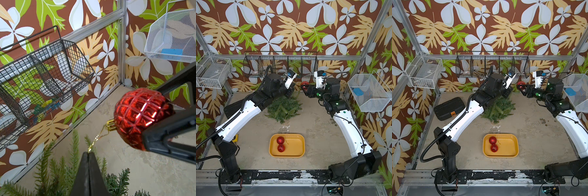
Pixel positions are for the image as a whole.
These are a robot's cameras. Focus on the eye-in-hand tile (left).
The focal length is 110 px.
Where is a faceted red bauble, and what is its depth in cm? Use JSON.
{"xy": [140, 115], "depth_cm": 8.8}
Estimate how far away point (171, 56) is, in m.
0.390
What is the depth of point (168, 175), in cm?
38.3
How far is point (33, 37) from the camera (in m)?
0.339
